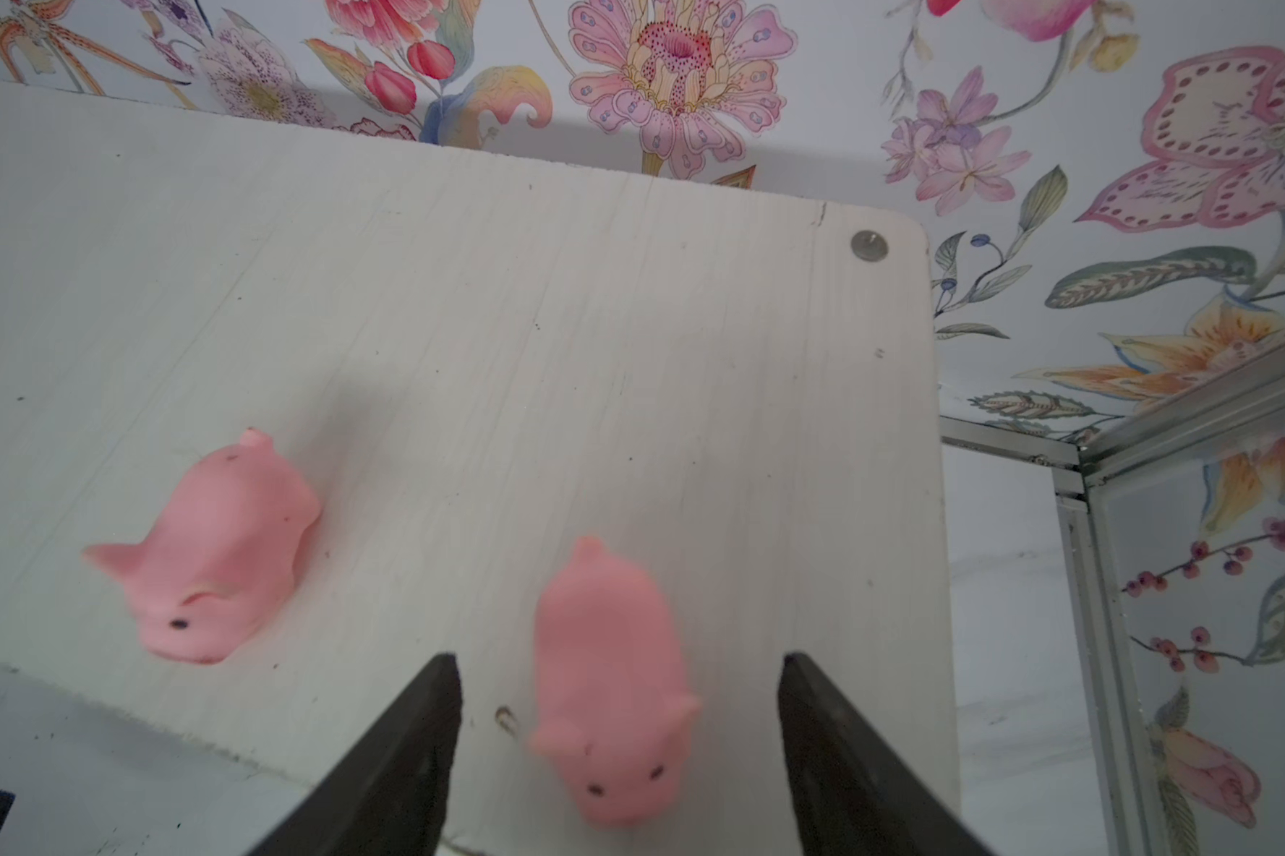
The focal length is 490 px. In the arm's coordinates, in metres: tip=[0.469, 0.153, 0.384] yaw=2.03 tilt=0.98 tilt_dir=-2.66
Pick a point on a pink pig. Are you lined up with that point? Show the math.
Pink pig: pixel (207, 578)
Where the gripper would land if lowered straight down: (620, 684)
Error right in the picture ≈ -0.087 m
Error up in the picture ≈ 0.018 m
Picture right, in the arm's axes = (cos(yaw), sin(yaw)) = (cos(2.03), sin(2.03)) = (-0.443, 0.896)
Picture up, in the arm's axes = (-sin(yaw), cos(yaw)) = (-0.896, -0.443)
Move = error right × picture right + error up × picture up = -0.087 × (-0.443, 0.896) + 0.018 × (-0.896, -0.443) = (0.022, -0.086) m
Target = tip + move = (0.469, 0.153) + (0.022, -0.086) = (0.491, 0.067) m
Distance to move = √(0.022² + (-0.086)²) = 0.089 m
Lined up (within 0.02 m)? 0.089 ≥ 0.02, so no
